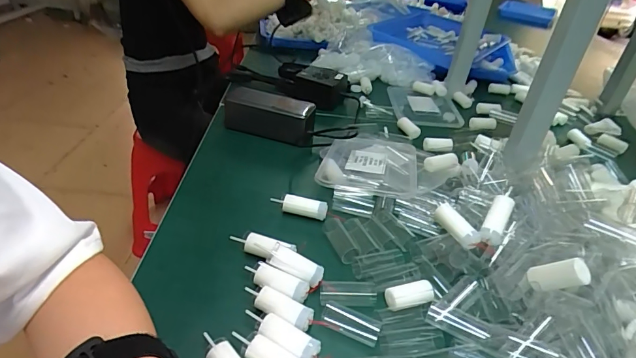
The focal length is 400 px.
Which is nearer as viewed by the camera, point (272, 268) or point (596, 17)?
point (272, 268)

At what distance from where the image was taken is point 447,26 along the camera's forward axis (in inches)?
42.81

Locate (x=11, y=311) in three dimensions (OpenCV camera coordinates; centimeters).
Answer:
(-20.7, 8.9, 27.0)

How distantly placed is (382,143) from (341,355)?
345 millimetres

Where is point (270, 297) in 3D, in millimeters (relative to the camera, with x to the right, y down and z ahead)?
(-41, 102, 343)

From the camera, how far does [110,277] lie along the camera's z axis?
0.298 meters

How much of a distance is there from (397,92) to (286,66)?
240mm

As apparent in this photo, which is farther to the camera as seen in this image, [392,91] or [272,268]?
[392,91]

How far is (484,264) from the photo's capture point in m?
0.395

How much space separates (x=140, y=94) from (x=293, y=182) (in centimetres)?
68.6

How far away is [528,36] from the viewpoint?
1636 millimetres

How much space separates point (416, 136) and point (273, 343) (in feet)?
1.460

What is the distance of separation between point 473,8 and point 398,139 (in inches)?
12.84

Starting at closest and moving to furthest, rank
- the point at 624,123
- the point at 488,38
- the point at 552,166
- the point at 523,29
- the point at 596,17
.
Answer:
the point at 596,17 → the point at 552,166 → the point at 624,123 → the point at 488,38 → the point at 523,29

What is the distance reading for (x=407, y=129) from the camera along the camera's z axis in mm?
664

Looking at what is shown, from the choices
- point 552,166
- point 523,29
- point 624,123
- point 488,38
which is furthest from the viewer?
point 523,29

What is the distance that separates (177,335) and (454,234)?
0.866 ft

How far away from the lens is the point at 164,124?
99.6 cm

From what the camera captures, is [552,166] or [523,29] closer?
[552,166]

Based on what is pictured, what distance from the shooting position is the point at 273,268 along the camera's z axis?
36.4 centimetres

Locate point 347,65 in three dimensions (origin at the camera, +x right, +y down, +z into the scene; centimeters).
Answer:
(6.1, -23.6, 83.3)

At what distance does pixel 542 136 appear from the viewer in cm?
53.6

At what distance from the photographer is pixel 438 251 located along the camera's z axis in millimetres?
407
